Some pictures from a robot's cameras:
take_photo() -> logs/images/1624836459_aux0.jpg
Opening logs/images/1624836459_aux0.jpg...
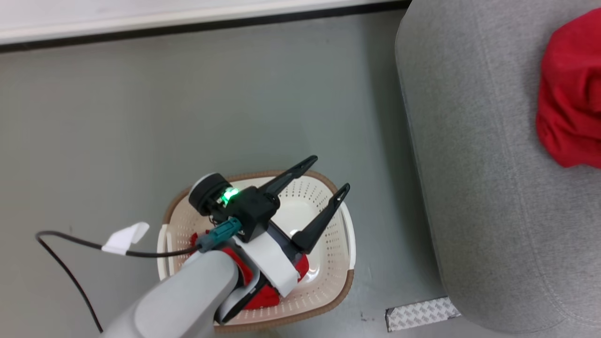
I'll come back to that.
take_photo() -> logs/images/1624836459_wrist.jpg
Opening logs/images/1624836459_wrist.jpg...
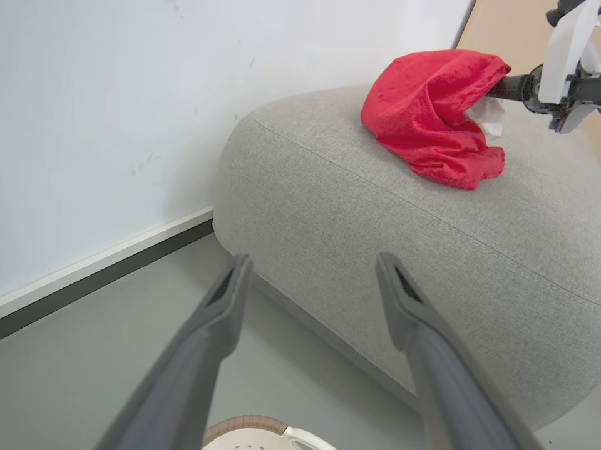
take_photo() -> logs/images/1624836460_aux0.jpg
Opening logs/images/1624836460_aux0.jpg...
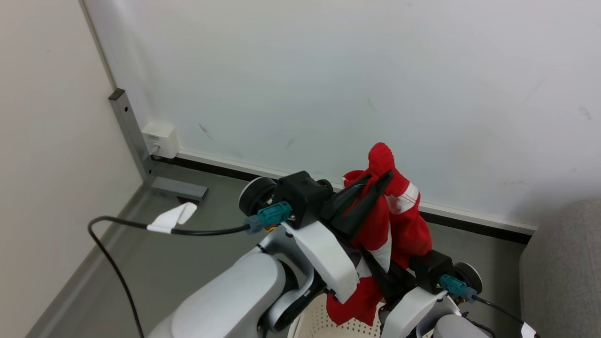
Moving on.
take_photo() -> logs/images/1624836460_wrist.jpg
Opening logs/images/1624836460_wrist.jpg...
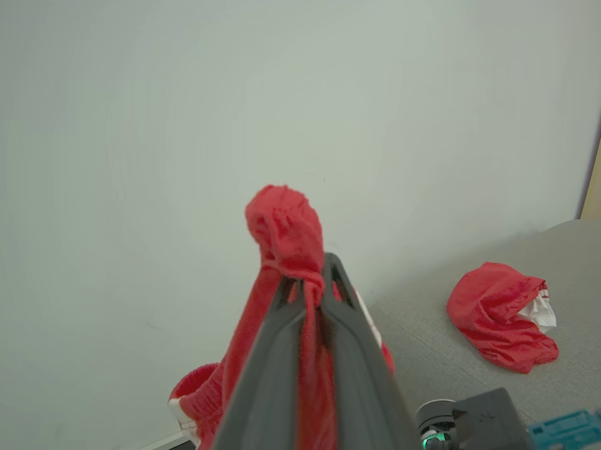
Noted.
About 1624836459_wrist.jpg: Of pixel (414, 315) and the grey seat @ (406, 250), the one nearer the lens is pixel (414, 315).
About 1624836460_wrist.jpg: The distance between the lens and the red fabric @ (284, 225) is 8.9 cm.
